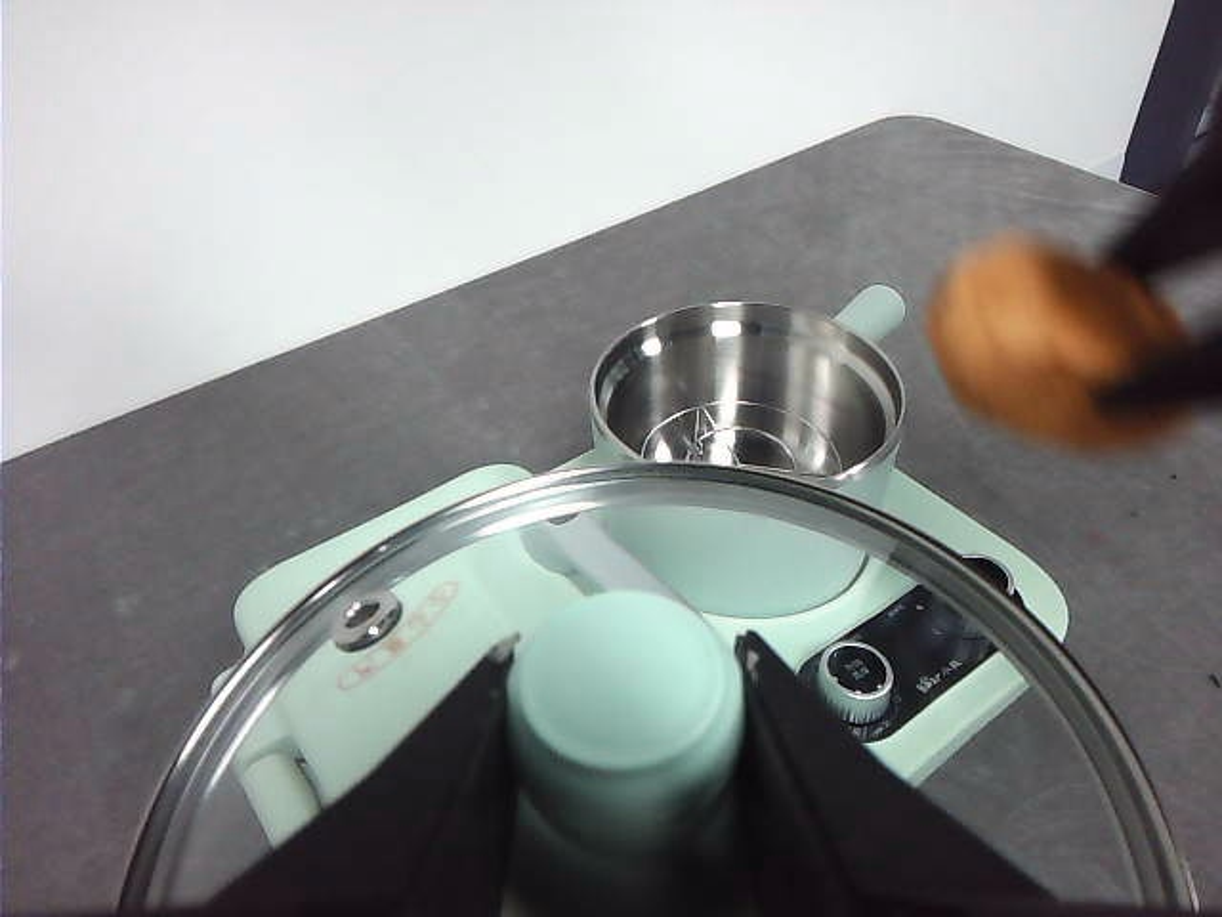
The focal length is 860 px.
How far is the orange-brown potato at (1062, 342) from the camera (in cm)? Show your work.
Real size ≈ 5.3 cm
Edge pixels: (1030, 436), (1090, 265)
Size in the image = √((1090 − 1030)² + (436 − 265)²) = 181 px
Depth = focal length × real size ÷ size in the image = 860 × 5.3 ÷ 181 = 25.2 cm
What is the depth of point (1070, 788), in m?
0.42
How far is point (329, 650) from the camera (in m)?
0.18
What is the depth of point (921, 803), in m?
0.08
